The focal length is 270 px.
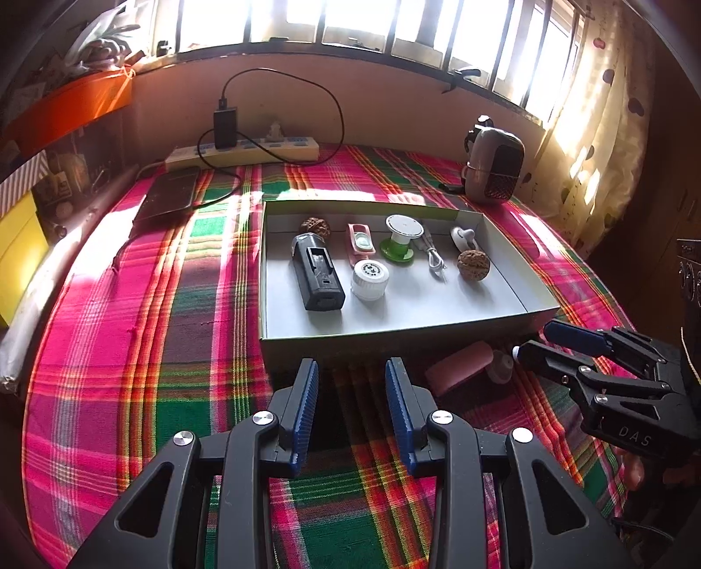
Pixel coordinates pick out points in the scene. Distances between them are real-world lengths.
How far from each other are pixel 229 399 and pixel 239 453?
0.285 feet

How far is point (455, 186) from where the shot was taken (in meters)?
0.415

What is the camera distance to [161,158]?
0.398 meters

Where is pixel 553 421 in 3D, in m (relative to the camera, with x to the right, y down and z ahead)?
(0.158, 0.096, 0.150)

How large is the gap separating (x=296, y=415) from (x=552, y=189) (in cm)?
89.8

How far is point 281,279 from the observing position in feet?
0.670

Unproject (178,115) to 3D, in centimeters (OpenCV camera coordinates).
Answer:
(-33.2, -35.3, 35.4)

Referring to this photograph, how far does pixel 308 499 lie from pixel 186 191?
334mm

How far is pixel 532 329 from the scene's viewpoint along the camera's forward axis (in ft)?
0.659

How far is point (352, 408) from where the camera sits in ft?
0.483

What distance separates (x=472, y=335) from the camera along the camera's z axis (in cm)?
17.0

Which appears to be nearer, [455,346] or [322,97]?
[455,346]

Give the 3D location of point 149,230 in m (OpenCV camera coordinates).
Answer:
(-0.216, -0.073, 0.224)

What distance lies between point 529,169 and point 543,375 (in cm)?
81.1

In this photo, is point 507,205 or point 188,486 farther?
point 507,205

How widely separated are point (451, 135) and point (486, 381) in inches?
23.43

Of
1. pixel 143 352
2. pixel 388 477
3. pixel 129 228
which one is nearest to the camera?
pixel 388 477

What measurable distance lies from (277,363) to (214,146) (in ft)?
1.325

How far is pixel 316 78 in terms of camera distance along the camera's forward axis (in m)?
0.389

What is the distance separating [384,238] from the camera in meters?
0.264

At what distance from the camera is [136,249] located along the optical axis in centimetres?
20.4

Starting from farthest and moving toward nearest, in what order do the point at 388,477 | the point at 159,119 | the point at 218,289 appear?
the point at 159,119 → the point at 218,289 → the point at 388,477
